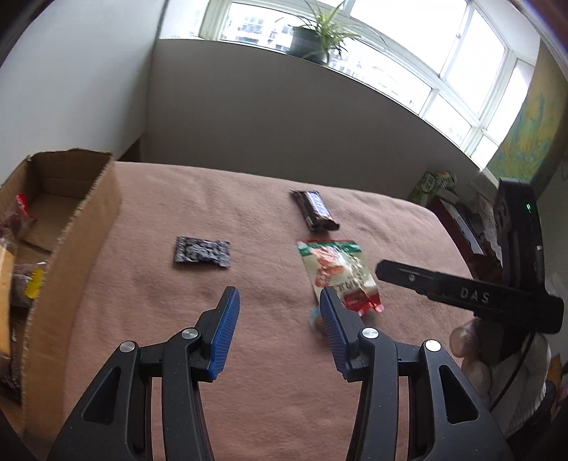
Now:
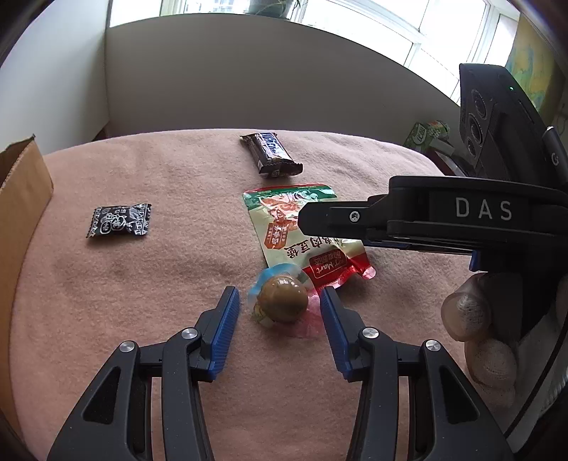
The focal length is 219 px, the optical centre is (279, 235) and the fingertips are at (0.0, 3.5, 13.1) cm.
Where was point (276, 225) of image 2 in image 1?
[323, 270]
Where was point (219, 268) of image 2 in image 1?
[285, 297]
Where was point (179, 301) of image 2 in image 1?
[256, 318]
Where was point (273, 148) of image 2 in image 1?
[320, 208]
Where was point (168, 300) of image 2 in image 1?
[248, 317]
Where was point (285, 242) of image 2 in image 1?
[329, 283]
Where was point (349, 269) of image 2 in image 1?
[367, 304]
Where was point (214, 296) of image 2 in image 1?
[281, 316]
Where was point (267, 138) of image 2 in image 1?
[314, 198]
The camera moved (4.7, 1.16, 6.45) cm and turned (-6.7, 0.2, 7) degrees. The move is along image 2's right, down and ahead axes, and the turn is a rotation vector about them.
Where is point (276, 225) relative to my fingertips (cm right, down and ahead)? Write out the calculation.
In image 1: (323, 270)
Lens distortion: small
Corrected for the turn = (323, 270) rotated by (6.7, -0.2, -7) degrees = (324, 239)
Disparity in x = 324 − 276 = 48 px
Pixels from centre = 324 − 279 = 45 px
Depth = (focal length × move right − pixels from centre × move ahead) ÷ disparity = (219 × 4.7 − 45 × 6.45) ÷ 48 = (1029.3 − 290.25) ÷ 48 = 739.05 ÷ 48 = 15.4 cm
Right of the camera = (x − centre x) × depth ÷ focal length = (276 − 279) × 15.4 ÷ 219 = -0.2 cm
Down from the camera = (y − centre y) × depth ÷ focal length = (225 − 235) × 15.4 ÷ 219 = -0.7 cm
Offset = (right, down, depth) − fingertips = (-0.2, -0.7, 15.4) − (0.0, 3.5, 13.1) = (-0.2, -4.2, 2.3) cm
Is that point where the fingertips would close? no
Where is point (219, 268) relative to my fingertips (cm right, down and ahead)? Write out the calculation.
In image 1: (285, 297)
Lens distortion: small
Corrected for the turn = (285, 297) rotated by (6.7, -0.2, -7) degrees = (290, 269)
Disparity in x = 290 − 219 = 71 px
Pixels from centre = 290 − 279 = 11 px
Depth = (focal length × move right − pixels from centre × move ahead) ÷ disparity = (219 × 4.7 − 11 × 6.45) ÷ 71 = (1029.3 − 70.95) ÷ 71 = 958.35 ÷ 71 = 13.5 cm
Right of the camera = (x − centre x) × depth ÷ focal length = (219 − 279) × 13.5 ÷ 219 = -3.7 cm
Down from the camera = (y − centre y) × depth ÷ focal length = (268 − 235) × 13.5 ÷ 219 = 2.0 cm
Offset = (right, down, depth) − fingertips = (-3.7, 2.0, 13.5) − (0.0, 3.5, 13.1) = (-3.7, -1.5, 0.4) cm
Is that point where the fingertips would close? maybe
